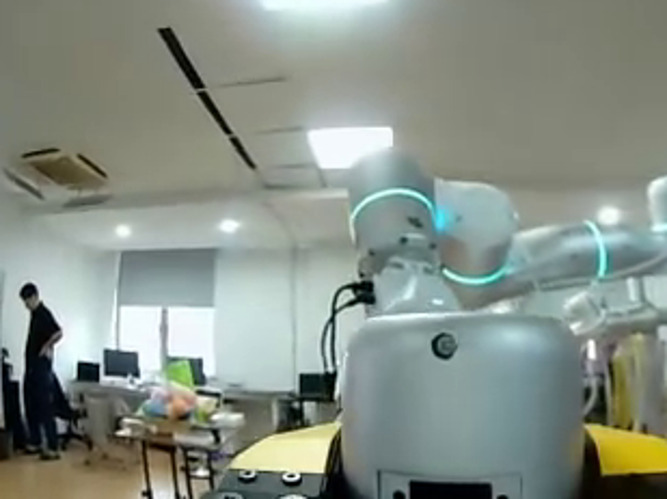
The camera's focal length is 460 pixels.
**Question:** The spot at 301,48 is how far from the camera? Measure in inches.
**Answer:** 89.9 in

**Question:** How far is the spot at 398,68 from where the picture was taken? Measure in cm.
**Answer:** 241.2 cm

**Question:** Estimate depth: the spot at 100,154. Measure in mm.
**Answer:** 3408 mm

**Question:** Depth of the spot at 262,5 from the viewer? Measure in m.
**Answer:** 1.958 m

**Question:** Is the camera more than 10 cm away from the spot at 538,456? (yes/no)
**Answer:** No

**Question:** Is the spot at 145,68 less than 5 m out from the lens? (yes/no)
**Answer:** Yes

